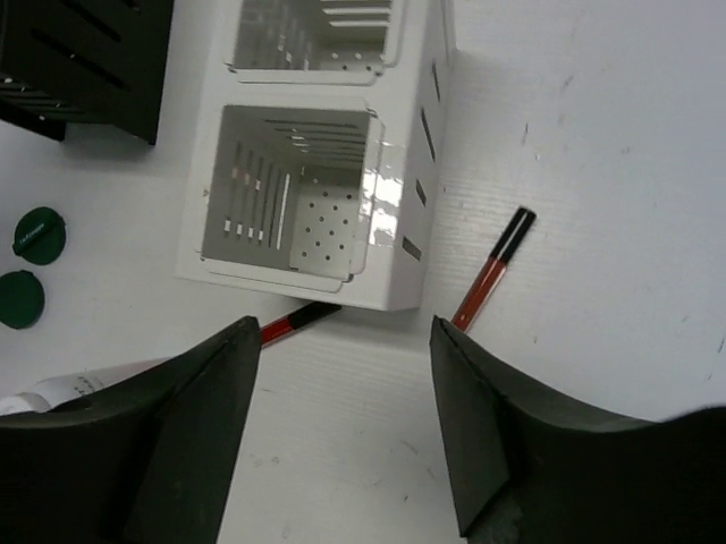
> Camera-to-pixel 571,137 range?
295 mm
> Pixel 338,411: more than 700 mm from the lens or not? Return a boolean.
False
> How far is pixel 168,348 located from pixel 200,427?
293 mm
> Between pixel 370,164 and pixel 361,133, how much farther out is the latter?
31 mm
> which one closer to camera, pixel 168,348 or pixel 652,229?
Pixel 652,229
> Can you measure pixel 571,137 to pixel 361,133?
159 mm
